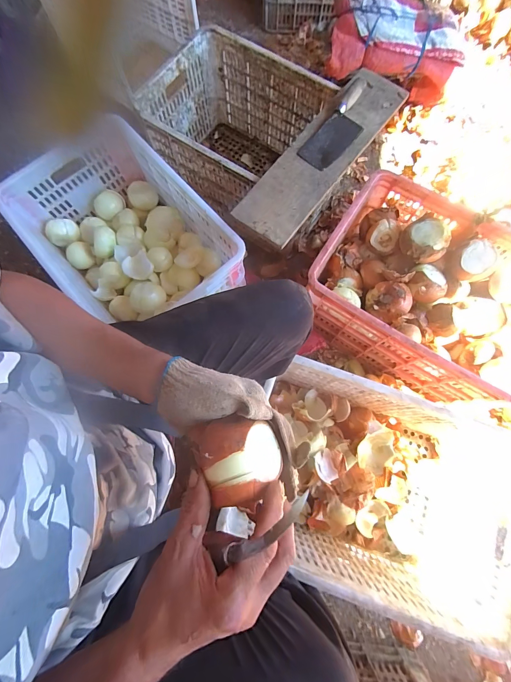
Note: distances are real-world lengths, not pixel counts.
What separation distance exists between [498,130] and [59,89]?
1.588 metres

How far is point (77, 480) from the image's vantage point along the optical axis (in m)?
0.283

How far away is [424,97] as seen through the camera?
2.912 feet

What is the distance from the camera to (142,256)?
0.798m

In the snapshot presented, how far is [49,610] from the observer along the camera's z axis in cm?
24.8

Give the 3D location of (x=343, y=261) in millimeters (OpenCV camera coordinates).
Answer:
(210, -188, 731)

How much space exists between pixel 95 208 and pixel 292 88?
60.9 cm

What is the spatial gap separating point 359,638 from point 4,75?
6.529 ft

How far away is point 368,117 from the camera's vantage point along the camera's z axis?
2.214 feet

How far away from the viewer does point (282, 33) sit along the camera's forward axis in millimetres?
1081

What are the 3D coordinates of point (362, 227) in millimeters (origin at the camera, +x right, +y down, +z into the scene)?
(264, -279, 755)

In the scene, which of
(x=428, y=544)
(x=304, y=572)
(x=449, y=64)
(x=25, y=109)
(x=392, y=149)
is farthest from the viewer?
(x=25, y=109)

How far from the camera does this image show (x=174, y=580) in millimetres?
232

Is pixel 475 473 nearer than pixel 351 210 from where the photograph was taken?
No

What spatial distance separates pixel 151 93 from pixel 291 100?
0.359 meters

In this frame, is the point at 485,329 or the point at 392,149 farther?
the point at 392,149

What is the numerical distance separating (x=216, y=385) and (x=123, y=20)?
152.8 centimetres

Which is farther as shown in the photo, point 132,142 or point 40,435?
point 132,142

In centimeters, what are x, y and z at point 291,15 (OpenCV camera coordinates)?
(12.1, -109.1, 102.4)

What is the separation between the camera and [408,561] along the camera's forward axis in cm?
71.8

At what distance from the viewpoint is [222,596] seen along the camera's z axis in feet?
0.716

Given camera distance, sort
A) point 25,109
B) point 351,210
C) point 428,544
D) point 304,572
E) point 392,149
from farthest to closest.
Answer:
point 25,109 > point 392,149 > point 428,544 > point 351,210 > point 304,572

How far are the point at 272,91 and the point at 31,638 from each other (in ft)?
3.556
